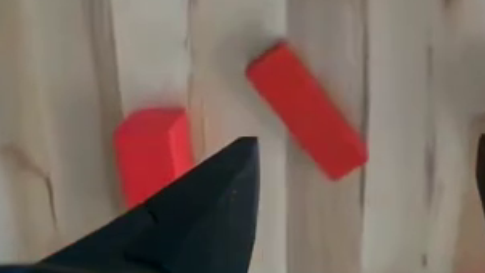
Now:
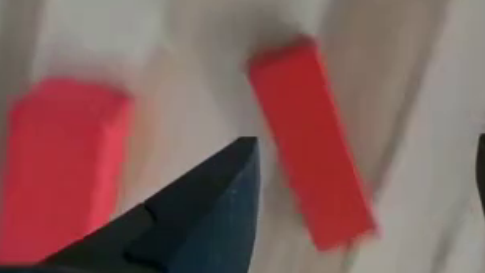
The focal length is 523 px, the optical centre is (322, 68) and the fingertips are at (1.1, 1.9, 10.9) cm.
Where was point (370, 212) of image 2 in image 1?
[364, 149]
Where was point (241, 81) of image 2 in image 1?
[246, 81]
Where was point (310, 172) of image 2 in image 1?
[309, 129]
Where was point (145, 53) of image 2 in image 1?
[184, 80]
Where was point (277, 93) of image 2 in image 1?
[269, 83]
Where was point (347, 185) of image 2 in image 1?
[337, 131]
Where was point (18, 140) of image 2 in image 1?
[123, 151]
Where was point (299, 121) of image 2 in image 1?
[290, 97]
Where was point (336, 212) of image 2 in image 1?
[339, 153]
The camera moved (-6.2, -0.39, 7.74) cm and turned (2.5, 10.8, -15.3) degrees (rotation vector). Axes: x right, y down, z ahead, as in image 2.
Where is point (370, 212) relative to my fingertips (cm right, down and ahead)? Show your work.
Match in image 1: (364, 149)
Lens distortion: small
Without the rotation = (364, 149) rotated by (-2.5, -10.8, 15.3) degrees = (240, 168)
Shift in x = 240 − 370 = -130 px
Pixels from centre = 240 − 322 = -82 px
Depth = (focal length × move right − pixels from centre × move ahead) ÷ shift = (523 × (-6.2) − (-82) × 7.74) ÷ (-130) = (-3242.6 − (-634.68)) ÷ (-130) = -2607.92 ÷ (-130) = 20.1 cm
Right of the camera = (x − centre x) × depth ÷ focal length = (370 − 322) × 20.1 ÷ 523 = 1.8 cm
Down from the camera = (y − centre y) × depth ÷ focal length = (212 − 68) × 20.1 ÷ 523 = 5.5 cm
From the fingertips = (right, down, depth) − fingertips = (1.8, 5.5, 20.1) − (1.1, 1.9, 10.9) = (0.7, 3.6, 9.2) cm
Between the fingers? no
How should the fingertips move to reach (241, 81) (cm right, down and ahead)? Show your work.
Match in image 1: (246, 81)
Lens distortion: small
Without the rotation = (246, 81) rotated by (-2.5, -10.8, 15.3) degrees = (138, 70)
Shift in x = 138 − 241 = -103 px
Pixels from centre = 138 − 322 = -184 px
Depth = (focal length × move right − pixels from centre × move ahead) ÷ shift = (523 × (-6.2) − (-184) × 7.74) ÷ (-103) = (-3242.6 − (-1424.16)) ÷ (-103) = -1818.44 ÷ (-103) = 17.7 cm
Right of the camera = (x − centre x) × depth ÷ focal length = (241 − 322) × 17.7 ÷ 523 = -2.7 cm
Down from the camera = (y − centre y) × depth ÷ focal length = (81 − 68) × 17.7 ÷ 523 = 0.4 cm
From the fingertips = (right, down, depth) − fingertips = (-2.7, 0.4, 17.7) − (1.1, 1.9, 10.9) = (-3.8, -1.5, 6.8) cm
Between the fingers? no
